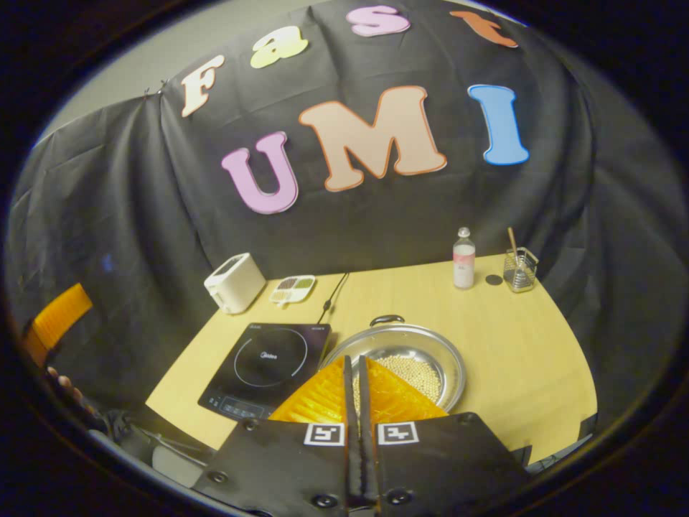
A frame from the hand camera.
**Guess how far the black induction cooktop @ x=266, y=362 is from the lens. Measure in centimetres.**
Approximately 44.5cm.

**Could you check which is nearer to the camera, the spot at x=293, y=294 or the bottle @ x=463, y=258?**
It looks like the bottle @ x=463, y=258 is nearer.

**Depth estimate for the stick @ x=512, y=240, please. Measure in centimetres.**
That's 54.6cm.

**distance camera the small divided dish @ x=293, y=289
Measure in centimetres.**
Maybe 79.3cm.

**What's the camera's distance to the white toaster @ x=234, y=281 in centimetres?**
74.6cm, roughly.

**Find the distance between the shallow silver pot @ x=424, y=346 and the camera. Measure in centimetres.**
Maybe 40.4cm.

**How far does the camera sit from the spot at x=225, y=224 in centimetres?**
78.2cm or so.

**In this photo, does the spot at x=469, y=309 lie less than 40cm from the point the shot was taken from?**
no

